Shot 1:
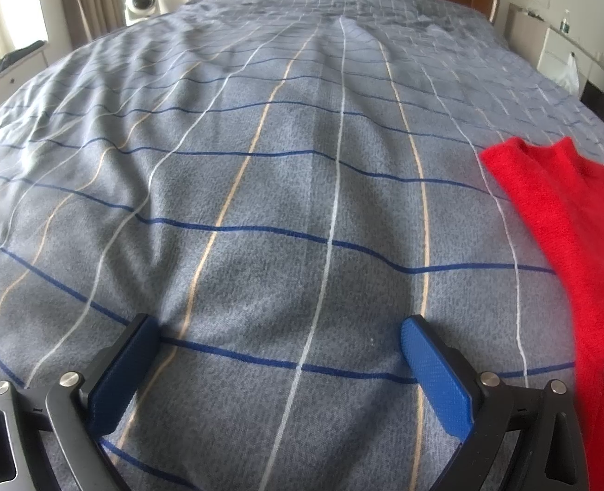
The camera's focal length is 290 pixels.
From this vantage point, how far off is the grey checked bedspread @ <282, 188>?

The grey checked bedspread @ <282, 188> lies at roughly 14.4 centimeters from the camera.

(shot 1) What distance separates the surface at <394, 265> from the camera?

The z-distance from the camera to the surface at <394, 265> is 12.1 centimeters.

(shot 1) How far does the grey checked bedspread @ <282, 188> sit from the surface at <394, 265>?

The distance separating the surface at <394, 265> and the grey checked bedspread @ <282, 188> is roughly 6.7 centimeters.

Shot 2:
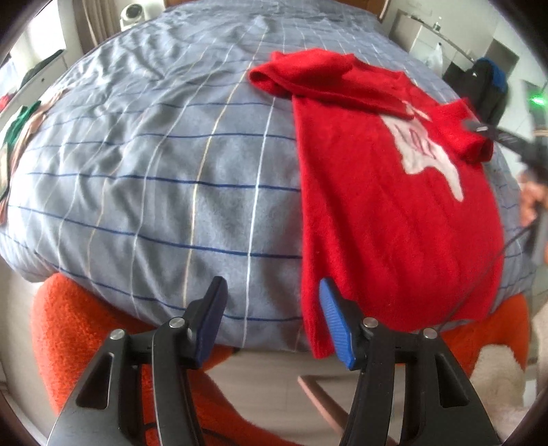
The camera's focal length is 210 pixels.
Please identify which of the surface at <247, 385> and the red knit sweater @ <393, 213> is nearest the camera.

From the camera's viewpoint, the closer of the surface at <247, 385> and the red knit sweater @ <393, 213> is the red knit sweater @ <393, 213>.

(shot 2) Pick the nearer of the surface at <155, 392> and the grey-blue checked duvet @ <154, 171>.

Comparing how far the surface at <155, 392> and the grey-blue checked duvet @ <154, 171> are from the camera, the nearer is the surface at <155, 392>.

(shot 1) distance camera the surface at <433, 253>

The surface at <433, 253> has a depth from the camera of 12.5 centimeters.

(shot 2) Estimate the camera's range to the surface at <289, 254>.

The surface at <289, 254> is at a depth of 16.6 centimeters.

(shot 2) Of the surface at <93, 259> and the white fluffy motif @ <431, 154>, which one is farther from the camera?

Out of the white fluffy motif @ <431, 154> and the surface at <93, 259>, the one further from the camera is the white fluffy motif @ <431, 154>.

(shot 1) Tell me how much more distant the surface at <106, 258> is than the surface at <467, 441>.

The surface at <106, 258> sits deeper in the scene than the surface at <467, 441>, by 6.6 centimeters.

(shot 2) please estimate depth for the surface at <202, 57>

The distance from the camera to the surface at <202, 57> is 28.7 centimeters.

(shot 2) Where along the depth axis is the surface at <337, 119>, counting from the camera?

Along the camera's viewing axis, the surface at <337, 119> is 20.2 centimeters out.

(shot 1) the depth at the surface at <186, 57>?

The surface at <186, 57> is at a depth of 28.3 centimeters.

